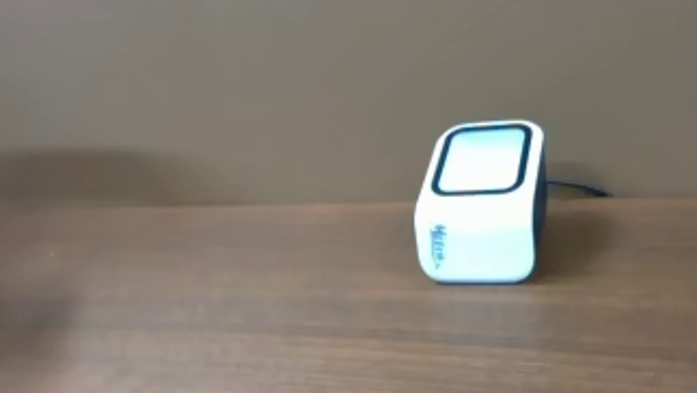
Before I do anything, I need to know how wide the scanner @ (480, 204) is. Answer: Approx. 9.4 cm
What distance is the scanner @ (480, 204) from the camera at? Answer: Approx. 50.5 cm
